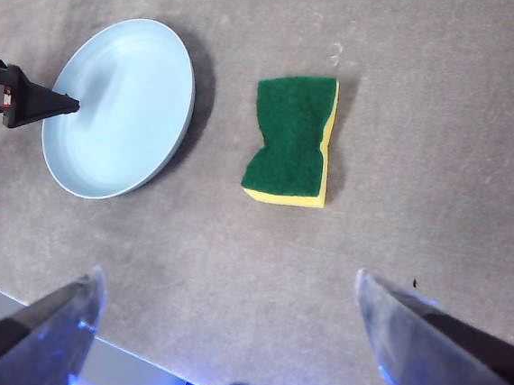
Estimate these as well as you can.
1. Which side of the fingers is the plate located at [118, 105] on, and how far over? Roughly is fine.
13 cm to the left
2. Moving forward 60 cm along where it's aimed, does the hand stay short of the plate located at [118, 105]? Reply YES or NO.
NO
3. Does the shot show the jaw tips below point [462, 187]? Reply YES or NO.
YES
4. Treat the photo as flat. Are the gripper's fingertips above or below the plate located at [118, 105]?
below
